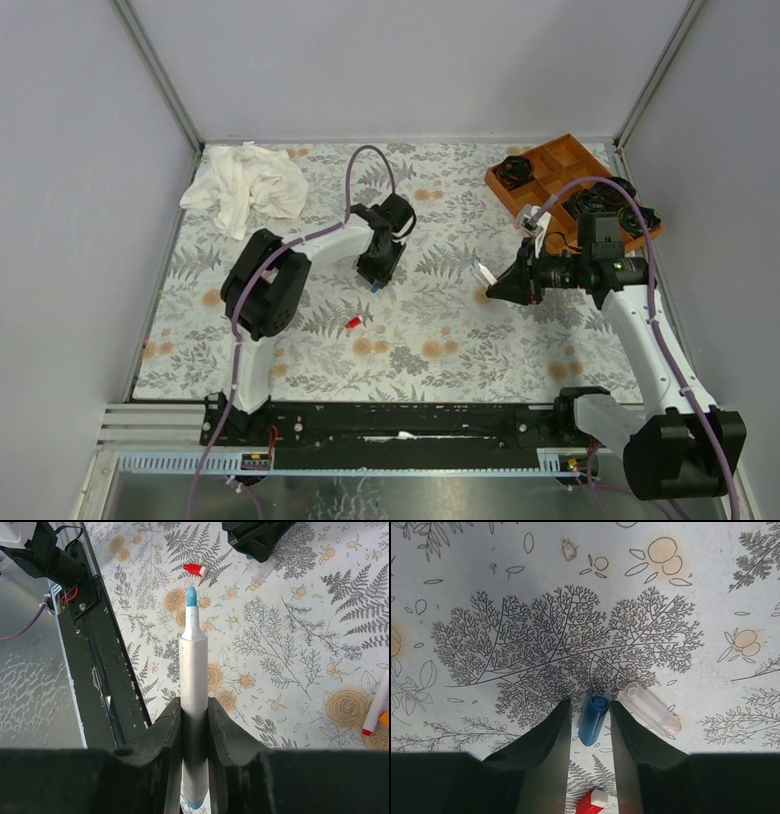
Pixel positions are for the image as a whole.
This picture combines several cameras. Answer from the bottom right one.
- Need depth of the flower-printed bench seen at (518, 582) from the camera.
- 4.4 in
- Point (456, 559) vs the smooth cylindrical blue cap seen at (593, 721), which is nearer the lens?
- Point (456, 559)
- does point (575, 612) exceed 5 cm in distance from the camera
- Yes
